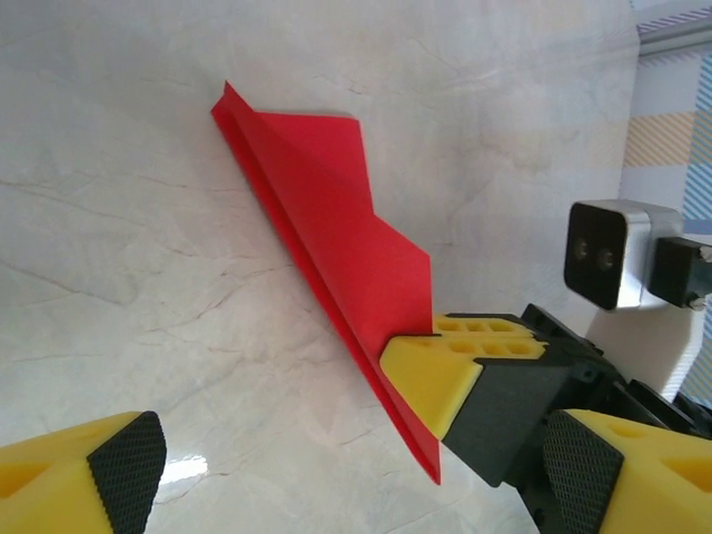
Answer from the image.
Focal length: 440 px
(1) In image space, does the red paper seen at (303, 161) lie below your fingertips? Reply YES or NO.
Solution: NO.
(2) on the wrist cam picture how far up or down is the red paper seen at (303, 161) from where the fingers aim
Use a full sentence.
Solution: Relative to where the jaws point in the wrist view, the red paper seen at (303, 161) is 1.4 in up.
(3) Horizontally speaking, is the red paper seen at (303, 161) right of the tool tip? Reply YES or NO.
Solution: NO.
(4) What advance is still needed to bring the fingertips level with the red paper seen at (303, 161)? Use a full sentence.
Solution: In the pointing direction, the distance still to close between the jaws and the red paper seen at (303, 161) is 3.8 in.
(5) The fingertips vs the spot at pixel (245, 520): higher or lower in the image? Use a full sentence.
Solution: In the image, the fingertips appear higher than the spot at pixel (245, 520).
